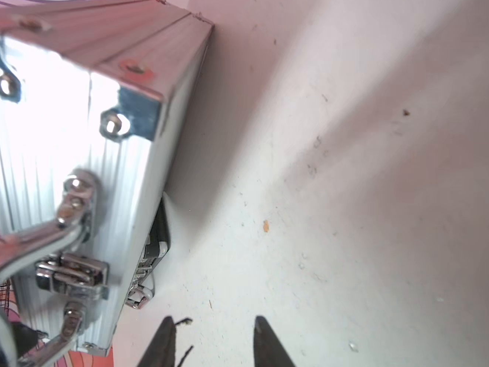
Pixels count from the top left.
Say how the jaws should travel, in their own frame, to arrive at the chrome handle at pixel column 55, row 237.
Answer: Left by 0.06 meters, up by 0.03 meters and forward by 0.01 meters
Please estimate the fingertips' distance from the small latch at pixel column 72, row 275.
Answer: 0.07 meters
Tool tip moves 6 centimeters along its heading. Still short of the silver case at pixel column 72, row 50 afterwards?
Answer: No
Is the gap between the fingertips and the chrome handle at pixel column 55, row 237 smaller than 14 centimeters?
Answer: Yes
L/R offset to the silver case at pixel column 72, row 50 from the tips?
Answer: Left by 0.05 meters
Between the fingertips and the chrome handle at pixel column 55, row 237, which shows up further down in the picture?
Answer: The fingertips
